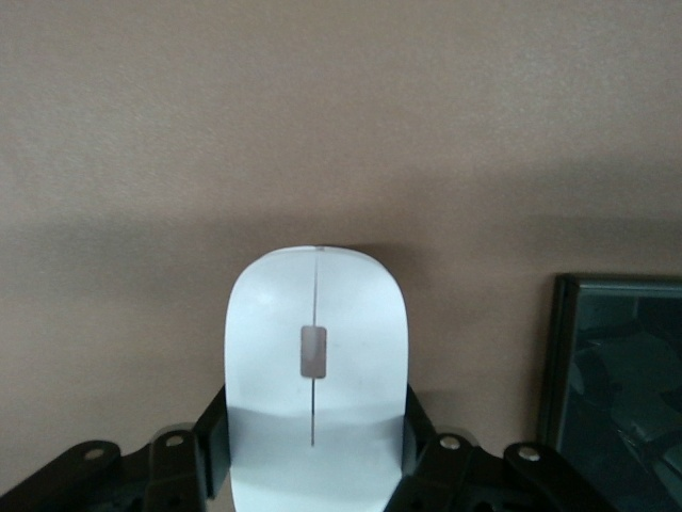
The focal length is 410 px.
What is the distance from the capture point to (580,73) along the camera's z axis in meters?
0.13

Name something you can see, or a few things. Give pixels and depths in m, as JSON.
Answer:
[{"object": "mouse", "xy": [318, 368], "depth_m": 0.123}]

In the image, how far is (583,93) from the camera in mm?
129

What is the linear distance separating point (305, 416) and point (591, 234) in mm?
111

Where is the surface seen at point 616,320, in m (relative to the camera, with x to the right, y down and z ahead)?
(0.086, 0.019, 0.130)

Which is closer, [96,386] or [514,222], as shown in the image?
[514,222]

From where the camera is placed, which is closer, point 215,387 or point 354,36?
point 354,36

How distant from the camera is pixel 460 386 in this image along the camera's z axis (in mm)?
150

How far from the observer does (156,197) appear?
145 mm

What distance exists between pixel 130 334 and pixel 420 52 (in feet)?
0.47

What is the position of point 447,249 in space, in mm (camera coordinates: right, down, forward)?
(35, -4, 141)

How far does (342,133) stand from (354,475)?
0.11m

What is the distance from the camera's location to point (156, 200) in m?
0.14

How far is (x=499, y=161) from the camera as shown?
13.5 centimetres

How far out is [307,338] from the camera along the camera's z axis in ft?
0.40

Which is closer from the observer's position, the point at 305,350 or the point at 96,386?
the point at 305,350

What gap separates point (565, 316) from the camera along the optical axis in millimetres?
135

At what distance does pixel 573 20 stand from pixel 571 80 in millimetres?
17
